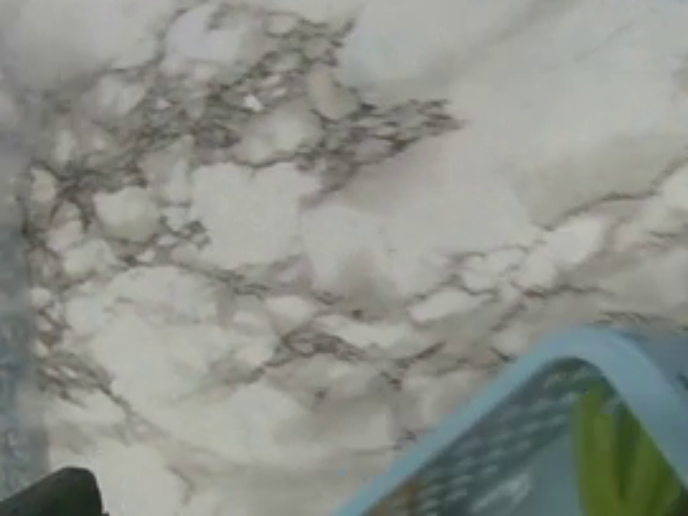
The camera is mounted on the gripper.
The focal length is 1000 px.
Prompt: I'd like the distance from the camera to point (524, 395). In millimetres, please.
Response: approximately 239 millimeters

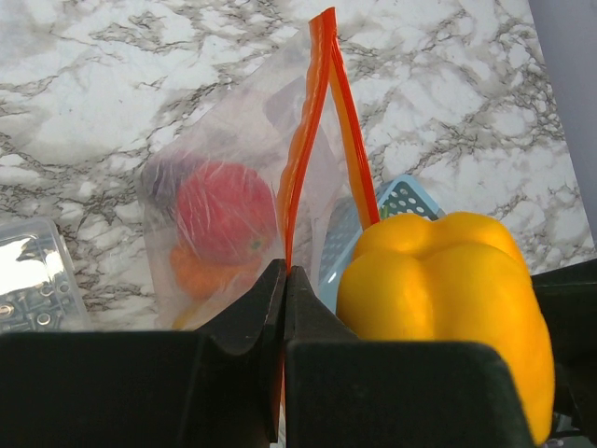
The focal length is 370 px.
Prompt: I'd like the distance from the camera to point (239, 96). In millimetres, please.
Response: approximately 383 millimeters

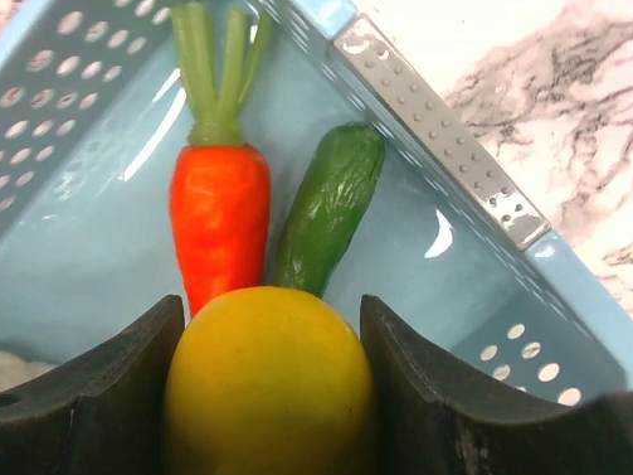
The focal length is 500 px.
Prompt: I'd like the distance from the camera to point (243, 345). In millimetres, please.
Response: approximately 98 millimeters

